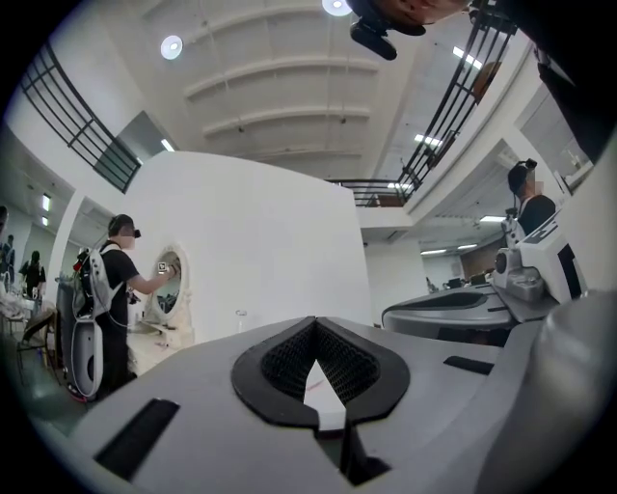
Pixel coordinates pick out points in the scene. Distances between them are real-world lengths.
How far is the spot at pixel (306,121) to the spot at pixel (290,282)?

15.1 ft

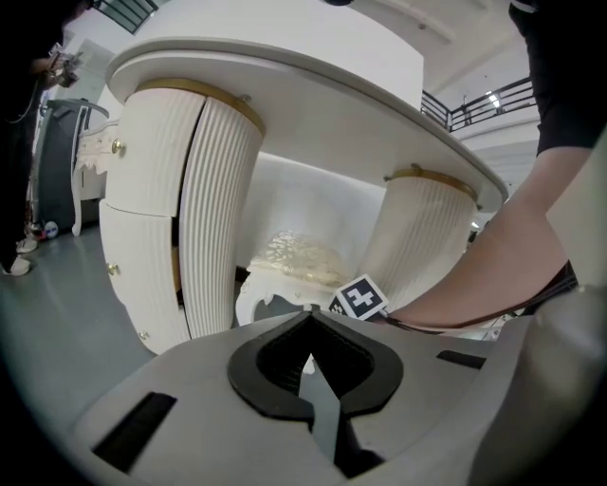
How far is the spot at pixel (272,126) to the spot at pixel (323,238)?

1.7 ft

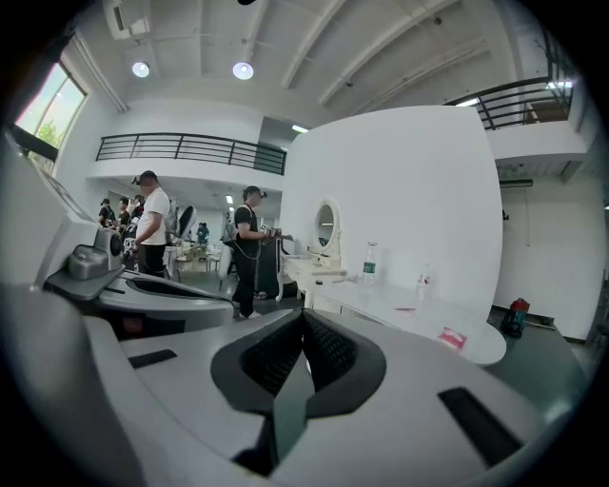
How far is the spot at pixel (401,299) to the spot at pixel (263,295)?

6.3 ft

